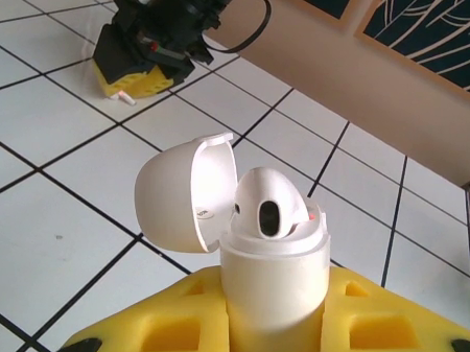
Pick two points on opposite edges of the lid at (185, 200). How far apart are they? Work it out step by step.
True size ≈ 2.2 cm
Edge pixels: (185, 143), (185, 252)
Size in pixels = 252 - 143 = 109 px
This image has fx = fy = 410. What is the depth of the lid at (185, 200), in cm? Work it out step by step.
Distance from the camera = focal length · true size / size in pixels = 410 · 2.2 / 109 = 8.3 cm
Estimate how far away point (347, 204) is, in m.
0.47
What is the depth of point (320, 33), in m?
0.66
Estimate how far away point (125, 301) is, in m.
0.28
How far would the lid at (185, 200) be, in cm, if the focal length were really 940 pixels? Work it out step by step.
Distance from the camera = focal length · true size / size in pixels = 940 · 2.2 / 109 = 19.0 cm
